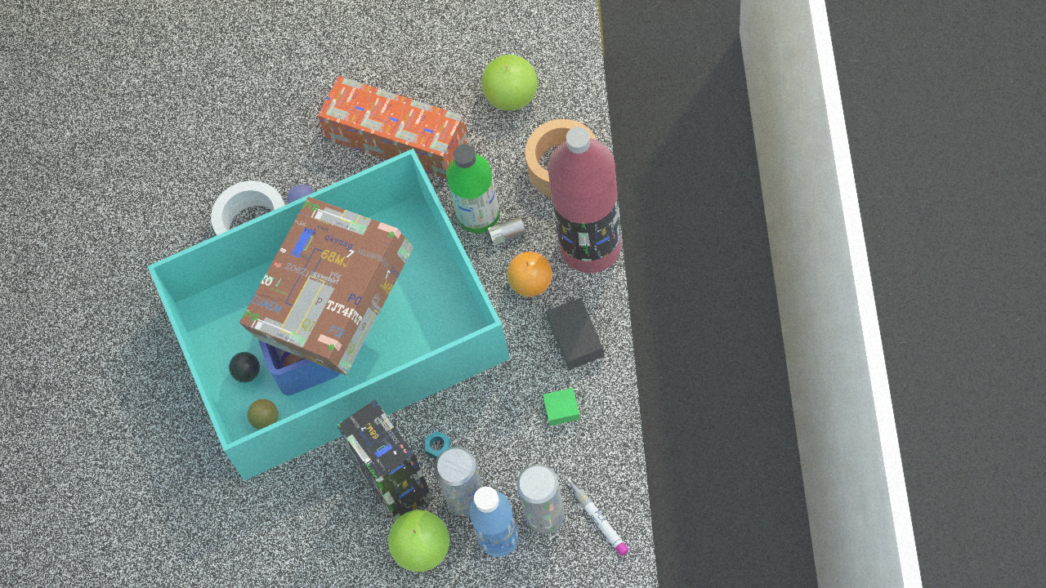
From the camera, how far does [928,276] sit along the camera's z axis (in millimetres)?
3337

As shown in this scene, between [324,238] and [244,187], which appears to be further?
[244,187]

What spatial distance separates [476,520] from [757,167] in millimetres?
1339

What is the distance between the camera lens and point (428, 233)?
8.679ft

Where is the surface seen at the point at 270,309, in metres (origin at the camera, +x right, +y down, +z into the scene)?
(-0.335, 0.021, 2.452)

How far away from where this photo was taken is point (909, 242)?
132.58 inches

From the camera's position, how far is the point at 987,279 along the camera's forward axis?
332.4 cm

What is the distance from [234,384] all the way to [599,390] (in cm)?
51.0

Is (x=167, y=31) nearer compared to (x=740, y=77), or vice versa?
(x=167, y=31)

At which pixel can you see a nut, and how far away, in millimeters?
[434, 438], 2505 millimeters

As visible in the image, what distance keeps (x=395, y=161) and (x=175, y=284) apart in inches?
14.03

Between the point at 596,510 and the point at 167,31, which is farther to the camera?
the point at 167,31

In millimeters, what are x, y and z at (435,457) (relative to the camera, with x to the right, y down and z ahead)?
(-119, 222, 2498)

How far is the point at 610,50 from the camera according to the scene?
141.49 inches

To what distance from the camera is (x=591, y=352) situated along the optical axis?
251.7 cm

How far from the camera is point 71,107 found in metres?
2.790

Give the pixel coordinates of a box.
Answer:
(574, 333)

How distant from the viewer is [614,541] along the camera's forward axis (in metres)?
2.420

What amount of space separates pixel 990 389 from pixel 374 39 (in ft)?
4.141
